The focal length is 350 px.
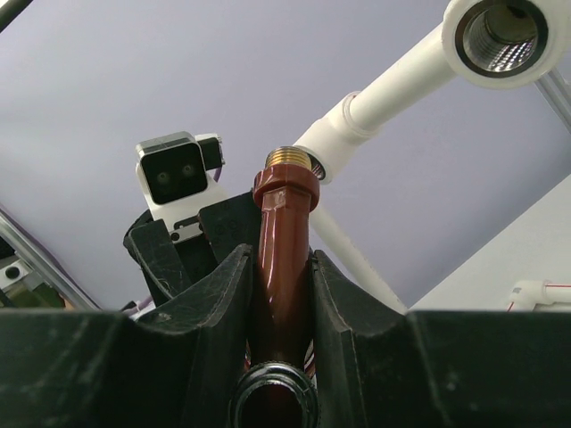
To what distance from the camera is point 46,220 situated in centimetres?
72.8

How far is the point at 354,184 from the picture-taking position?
0.728 metres

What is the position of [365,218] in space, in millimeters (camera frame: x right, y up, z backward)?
(166, -11, -740)

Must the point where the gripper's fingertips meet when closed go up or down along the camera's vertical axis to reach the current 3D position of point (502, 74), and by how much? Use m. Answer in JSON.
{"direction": "up", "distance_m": 0.066}

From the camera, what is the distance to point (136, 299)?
2.483 ft

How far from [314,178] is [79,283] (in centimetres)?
77.6

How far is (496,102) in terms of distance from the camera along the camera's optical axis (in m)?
0.707

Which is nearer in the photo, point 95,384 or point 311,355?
point 95,384

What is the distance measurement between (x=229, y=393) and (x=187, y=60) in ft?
2.347

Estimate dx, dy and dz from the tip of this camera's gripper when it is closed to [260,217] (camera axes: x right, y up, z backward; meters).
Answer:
(-0.016, 0.015, -0.103)

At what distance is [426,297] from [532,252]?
20.2cm

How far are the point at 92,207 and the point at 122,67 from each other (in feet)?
0.955

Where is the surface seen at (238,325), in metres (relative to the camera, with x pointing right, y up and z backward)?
(-0.013, -0.031, -0.097)

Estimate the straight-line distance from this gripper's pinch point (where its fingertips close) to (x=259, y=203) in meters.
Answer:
0.024

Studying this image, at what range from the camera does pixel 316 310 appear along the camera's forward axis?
10.1 cm

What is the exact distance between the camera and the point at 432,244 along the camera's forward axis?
75.0 centimetres

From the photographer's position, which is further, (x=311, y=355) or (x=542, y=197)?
(x=542, y=197)

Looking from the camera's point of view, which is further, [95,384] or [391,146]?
[391,146]

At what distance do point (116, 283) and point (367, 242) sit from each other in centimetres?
54.9

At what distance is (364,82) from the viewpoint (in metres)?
0.697

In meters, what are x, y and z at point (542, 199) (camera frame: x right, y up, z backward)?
(0.497, 0.028, -0.671)

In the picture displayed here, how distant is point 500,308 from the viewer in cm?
52.9

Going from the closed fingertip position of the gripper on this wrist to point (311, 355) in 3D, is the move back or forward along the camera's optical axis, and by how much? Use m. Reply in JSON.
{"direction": "back", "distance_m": 0.036}

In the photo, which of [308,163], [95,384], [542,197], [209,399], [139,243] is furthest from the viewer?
[542,197]

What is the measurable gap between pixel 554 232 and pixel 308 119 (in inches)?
18.90

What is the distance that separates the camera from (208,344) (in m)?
0.062

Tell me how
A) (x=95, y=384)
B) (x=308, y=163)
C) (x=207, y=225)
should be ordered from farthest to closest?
(x=207, y=225)
(x=308, y=163)
(x=95, y=384)
